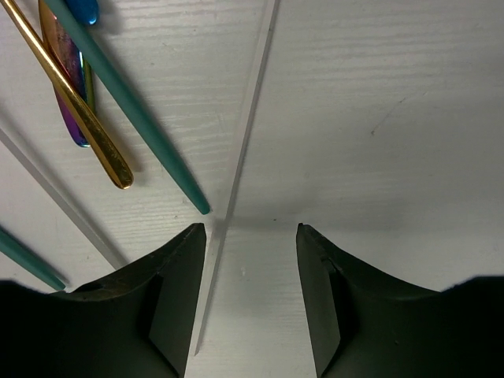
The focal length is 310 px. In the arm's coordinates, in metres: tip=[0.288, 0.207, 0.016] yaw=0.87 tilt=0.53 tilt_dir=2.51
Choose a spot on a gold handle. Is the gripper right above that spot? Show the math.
Gold handle: at (114, 164)
Spot straight below the gripper: (250, 220)
Gap right in the image ≈ -0.063 m
Gap up in the image ≈ 0.032 m
Image right, in the arm's axes = (cos(yaw), sin(yaw)) = (cos(0.87), sin(0.87)) = (0.645, 0.764)
Image up, in the arm's axes = (-sin(yaw), cos(yaw)) = (-0.764, 0.645)
Move = gap right · image right + gap up · image up = -0.063 · (0.645, 0.764) + 0.032 · (-0.764, 0.645) = (-0.065, -0.027) m
Goal = tip + move = (0.288, 0.207) + (-0.065, -0.027) = (0.223, 0.180) m
Length of the move = √((-0.065)² + (-0.027)²) = 0.070 m
Lined up (within 0.02 m)? 0.070 ≥ 0.02, so no
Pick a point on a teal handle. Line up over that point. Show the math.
Teal handle: at (138, 117)
Spot straight below the gripper: (250, 220)
Gap right in the image ≈ -0.049 m
Gap up in the image ≈ 0.052 m
Image right, in the arm's axes = (cos(yaw), sin(yaw)) = (cos(0.87), sin(0.87)) = (0.645, 0.764)
Image up, in the arm's axes = (-sin(yaw), cos(yaw)) = (-0.764, 0.645)
Move = gap right · image right + gap up · image up = -0.049 · (0.645, 0.764) + 0.052 · (-0.764, 0.645) = (-0.071, -0.004) m
Goal = tip + move = (0.288, 0.207) + (-0.071, -0.004) = (0.217, 0.203) m
Length of the move = √((-0.071)² + (-0.004)²) = 0.071 m
Lined up before moving (within 0.02 m)? 0.071 ≥ 0.02, so no
